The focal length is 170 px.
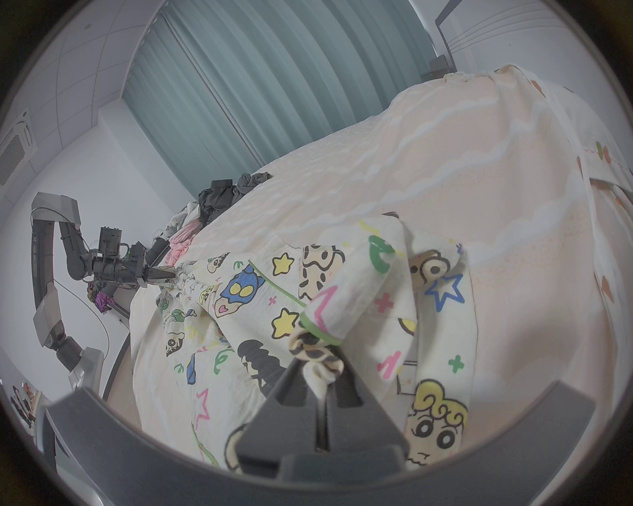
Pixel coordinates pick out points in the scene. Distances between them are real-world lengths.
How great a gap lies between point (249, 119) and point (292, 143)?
1.593 ft

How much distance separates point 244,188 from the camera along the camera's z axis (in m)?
0.72

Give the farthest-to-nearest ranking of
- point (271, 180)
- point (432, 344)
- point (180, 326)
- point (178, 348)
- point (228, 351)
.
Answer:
point (271, 180), point (180, 326), point (178, 348), point (228, 351), point (432, 344)

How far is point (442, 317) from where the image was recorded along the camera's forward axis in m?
0.07

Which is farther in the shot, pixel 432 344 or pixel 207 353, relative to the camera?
pixel 207 353

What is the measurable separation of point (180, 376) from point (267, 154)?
5.920ft

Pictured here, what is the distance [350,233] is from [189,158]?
2692 millimetres

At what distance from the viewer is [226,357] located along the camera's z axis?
93 millimetres

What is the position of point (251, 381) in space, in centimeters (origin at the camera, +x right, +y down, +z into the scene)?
(-3.4, 6.6, 7.2)

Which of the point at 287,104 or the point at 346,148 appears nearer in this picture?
the point at 346,148

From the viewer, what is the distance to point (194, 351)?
10.9 centimetres

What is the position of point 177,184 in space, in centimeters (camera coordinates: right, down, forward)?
(-217.1, -108.2, 210.0)

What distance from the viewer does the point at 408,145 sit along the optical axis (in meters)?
0.15

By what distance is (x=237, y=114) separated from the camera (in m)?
1.24

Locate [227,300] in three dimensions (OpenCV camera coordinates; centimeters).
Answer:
(-8.2, 4.4, 14.5)

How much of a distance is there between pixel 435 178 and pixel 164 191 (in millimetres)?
3159

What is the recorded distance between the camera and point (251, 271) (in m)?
0.16

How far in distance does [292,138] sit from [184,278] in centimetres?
149.3

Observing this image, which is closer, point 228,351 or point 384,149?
point 228,351

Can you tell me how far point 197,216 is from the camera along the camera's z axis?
71.2 cm

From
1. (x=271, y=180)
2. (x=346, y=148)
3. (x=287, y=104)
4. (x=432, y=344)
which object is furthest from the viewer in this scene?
(x=287, y=104)

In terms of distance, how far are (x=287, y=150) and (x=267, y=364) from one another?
5.580 ft

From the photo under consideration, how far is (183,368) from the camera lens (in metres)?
0.12
